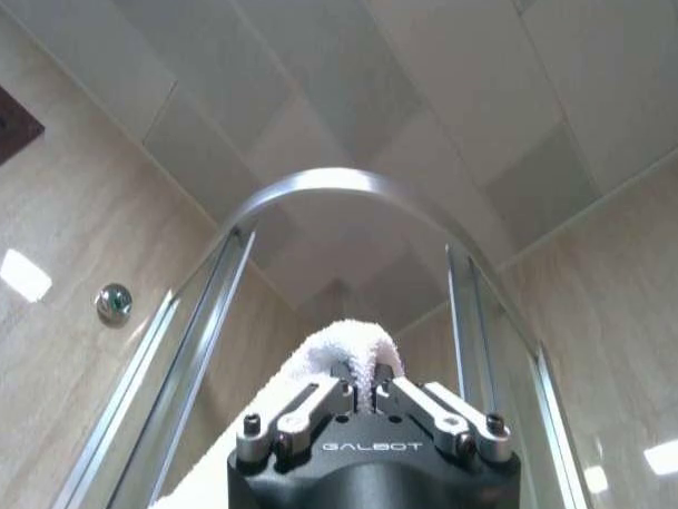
i need the depth for point x=531, y=146
=> Approx. 1.18 m
Quick one: depth of point x=462, y=222?
=> Approx. 1.36 m
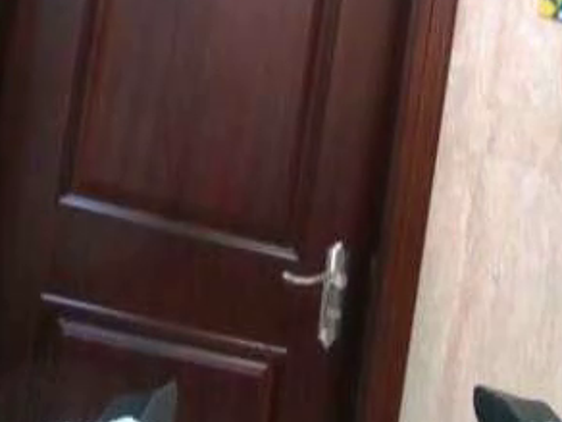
i need the depth for point x=116, y=2
=> Approx. 1.10 m
Quick one: depth of point x=432, y=52?
=> Approx. 1.06 m
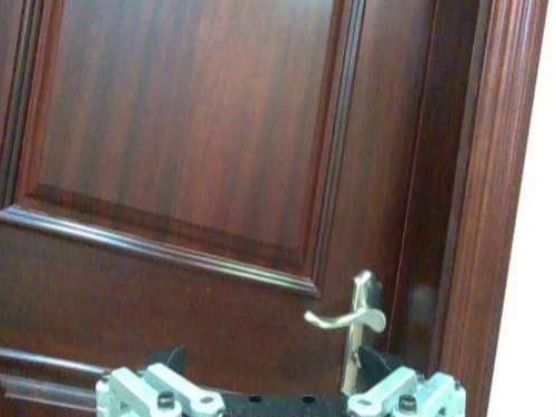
i need the depth for point x=313, y=241
=> Approx. 0.53 m
Quick one: depth of point x=114, y=275?
=> Approx. 0.47 m
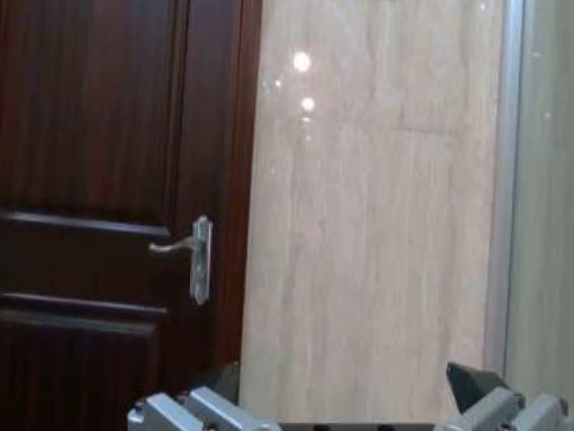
i need the depth for point x=248, y=200
=> Approx. 0.88 m
Quick one: depth of point x=348, y=362?
=> Approx. 0.88 m
